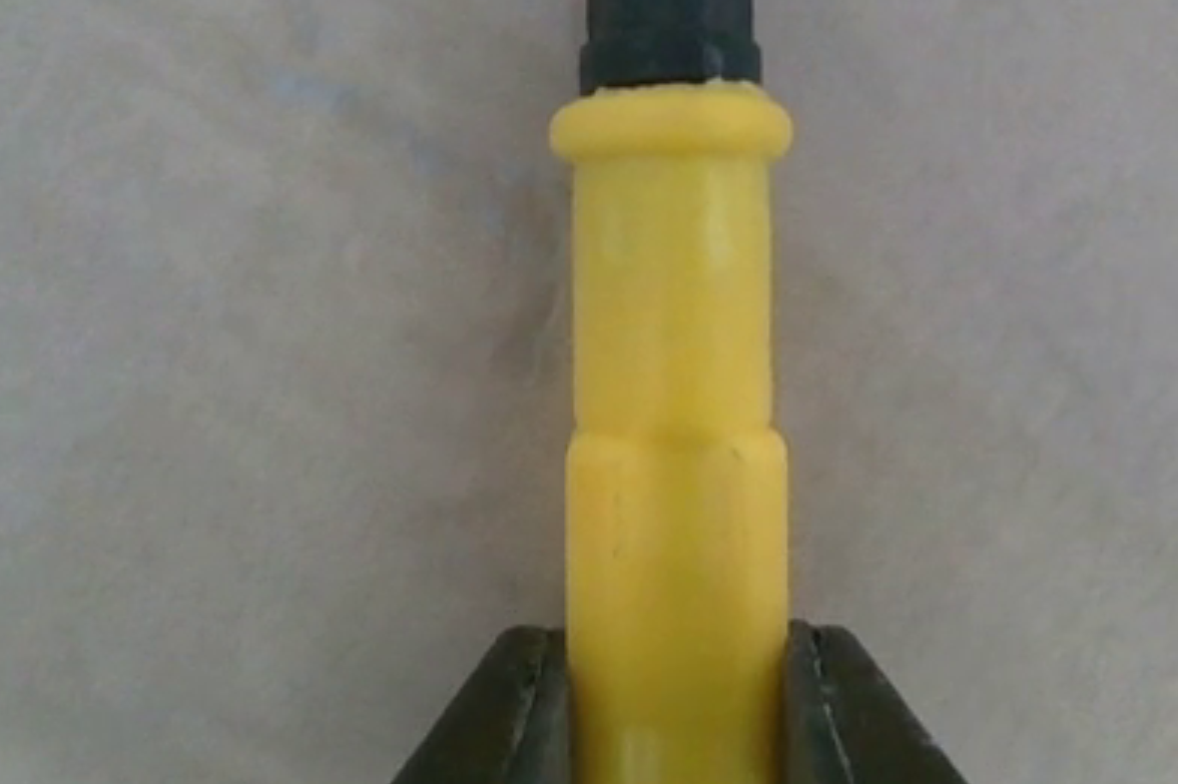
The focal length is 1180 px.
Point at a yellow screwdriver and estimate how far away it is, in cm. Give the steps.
Pixel: (671, 139)
Endpoints: (575, 276), (767, 276)
Size in pixels = 767 - 575 = 192 px
Actual size ≈ 1.4 cm
Distance from the camera = focal length · actual size / size in pixels = 1180 · 1.4 / 192 = 8.6 cm
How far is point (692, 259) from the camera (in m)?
0.084
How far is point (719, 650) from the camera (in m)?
0.082
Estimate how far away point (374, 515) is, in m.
0.097
